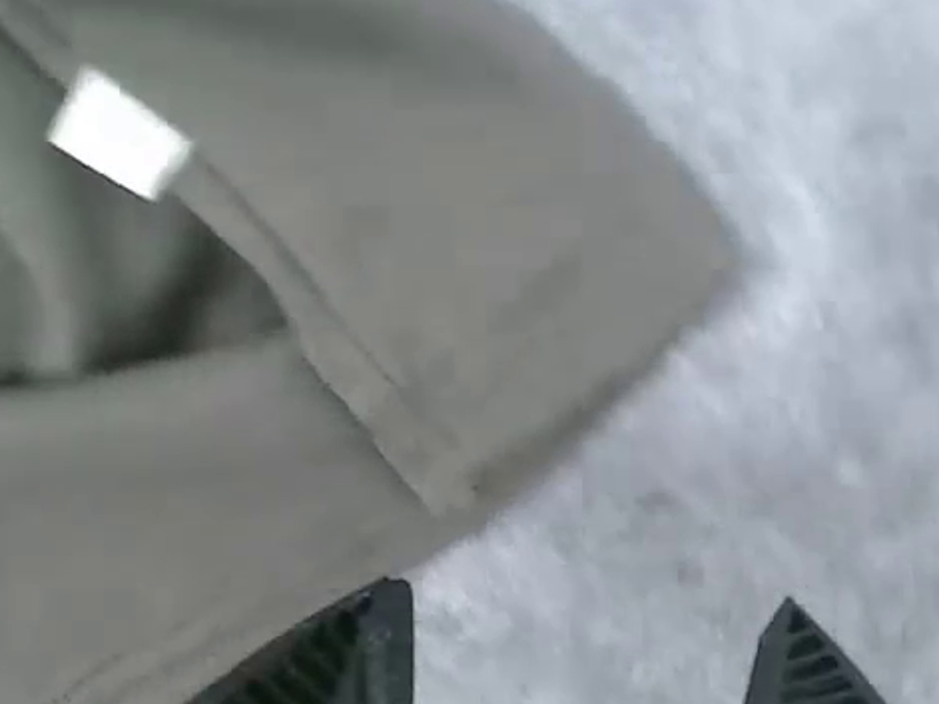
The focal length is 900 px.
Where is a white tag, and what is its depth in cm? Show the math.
Position in the image: (118, 134)
Edges: (95, 172), (142, 102)
Size in the image = √((142 - 95)² + (172 - 102)²) = 84 px
True size ≈ 1.4 cm
Depth = focal length · true size / size in the image = 900 · 1.4 / 84 = 15.0 cm
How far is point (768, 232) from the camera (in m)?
0.168
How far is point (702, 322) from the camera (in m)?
0.172
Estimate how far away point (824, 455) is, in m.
0.185
